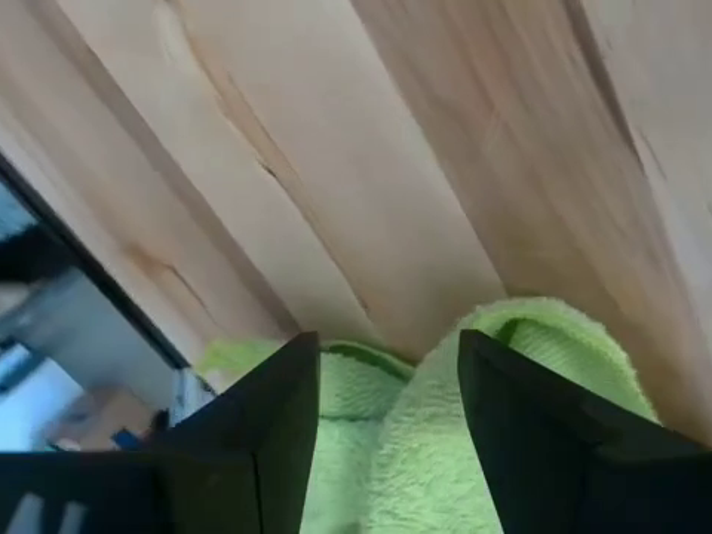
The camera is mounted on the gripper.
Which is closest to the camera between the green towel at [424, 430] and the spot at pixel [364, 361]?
the green towel at [424, 430]
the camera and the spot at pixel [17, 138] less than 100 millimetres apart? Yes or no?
no
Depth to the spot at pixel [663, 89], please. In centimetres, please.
around 9.7 centimetres
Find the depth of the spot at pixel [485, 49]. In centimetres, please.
around 10.6 centimetres
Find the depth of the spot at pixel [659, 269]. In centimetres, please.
around 11.8 centimetres
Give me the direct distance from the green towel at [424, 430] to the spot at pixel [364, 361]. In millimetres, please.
around 53 millimetres
